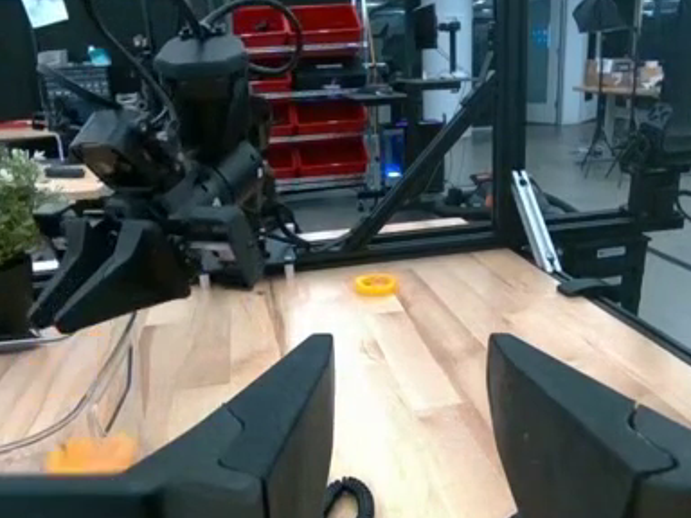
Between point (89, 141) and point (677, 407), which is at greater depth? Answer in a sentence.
Looking at point (89, 141) and point (677, 407), the one further back is point (677, 407).

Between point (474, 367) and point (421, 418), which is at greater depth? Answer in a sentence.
Looking at point (474, 367) and point (421, 418), the one further back is point (474, 367).

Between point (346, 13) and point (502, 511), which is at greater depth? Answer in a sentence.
Looking at point (346, 13) and point (502, 511), the one further back is point (346, 13).

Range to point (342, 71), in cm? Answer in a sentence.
In this image, the depth of point (342, 71) is roughly 391.4cm.

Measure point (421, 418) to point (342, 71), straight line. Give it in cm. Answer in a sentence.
The segment joining point (421, 418) and point (342, 71) has a length of 374.2cm.

